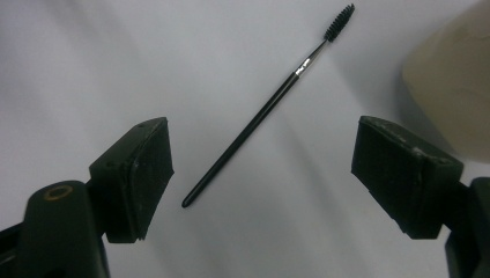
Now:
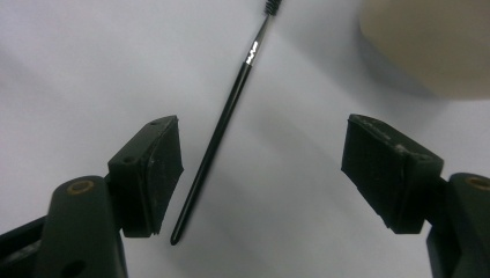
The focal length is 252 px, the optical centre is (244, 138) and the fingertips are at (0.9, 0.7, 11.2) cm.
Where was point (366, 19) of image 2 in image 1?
[409, 65]
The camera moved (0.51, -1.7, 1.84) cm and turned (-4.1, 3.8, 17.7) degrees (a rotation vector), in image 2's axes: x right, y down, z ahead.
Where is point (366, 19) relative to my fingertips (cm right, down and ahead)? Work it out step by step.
Same point in image 1: (409, 65)
Lens distortion: small
Without the rotation = (409, 65) rotated by (4.1, -3.8, -17.7) degrees = (359, 4)
Parallax in y = 4 − 19 = -15 px
Pixels from centre = 4 − 138 = -134 px
Depth = (focal length × move down − pixels from centre × move ahead) / parallax = (252 × (-1.7) − (-134) × 1.84) / (-15) = (-428.4 − (-246.56)) / (-15) = -181.84 / (-15) = 12.1 cm
Right of the camera = (x − centre x) × depth / focal length = (366 − 244) × 12.1 / 252 = 5.9 cm
Down from the camera = (y − centre y) × depth / focal length = (19 − 138) × 12.1 / 252 = -5.7 cm
Offset = (right, down, depth) − fingertips = (5.9, -5.7, 12.1) − (0.9, 0.7, 11.2) = (5.0, -6.4, 0.9) cm
Would the fingertips close on that exact spot? no
